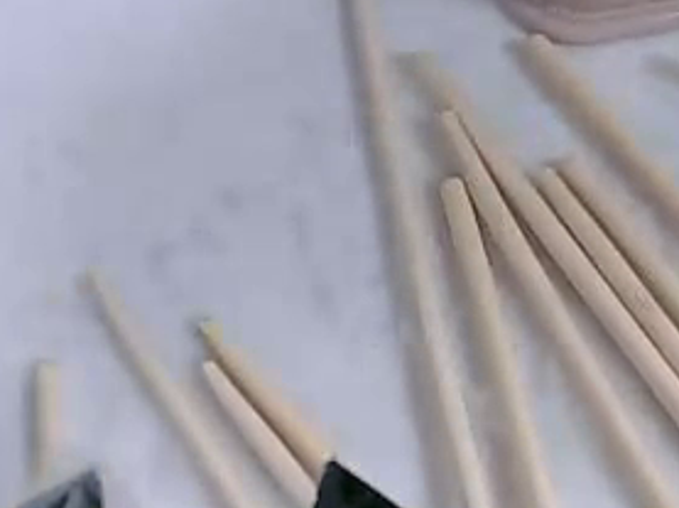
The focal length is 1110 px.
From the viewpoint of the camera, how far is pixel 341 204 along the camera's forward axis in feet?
0.75

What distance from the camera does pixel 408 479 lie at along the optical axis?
212 millimetres

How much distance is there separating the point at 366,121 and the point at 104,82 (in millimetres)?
56

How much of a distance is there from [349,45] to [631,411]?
91mm

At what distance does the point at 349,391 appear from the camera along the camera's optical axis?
21.7cm

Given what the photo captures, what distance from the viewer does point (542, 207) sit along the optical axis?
0.746 feet

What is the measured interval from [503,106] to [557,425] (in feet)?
0.21

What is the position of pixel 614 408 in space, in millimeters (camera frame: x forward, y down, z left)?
(216, 28, -49)

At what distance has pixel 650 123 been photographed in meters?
0.24

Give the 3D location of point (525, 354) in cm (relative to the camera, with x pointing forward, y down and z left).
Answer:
(22.0, 1.9, -3.5)

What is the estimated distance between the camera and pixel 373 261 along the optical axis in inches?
8.87

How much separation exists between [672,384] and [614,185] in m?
0.04

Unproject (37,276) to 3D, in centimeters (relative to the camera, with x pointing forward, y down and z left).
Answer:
(22.1, 0.4, 6.1)

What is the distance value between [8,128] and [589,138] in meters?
0.12

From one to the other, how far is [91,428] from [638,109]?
12.6cm

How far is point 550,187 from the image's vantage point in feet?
0.75

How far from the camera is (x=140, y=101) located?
0.23 m

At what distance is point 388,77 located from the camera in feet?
0.78
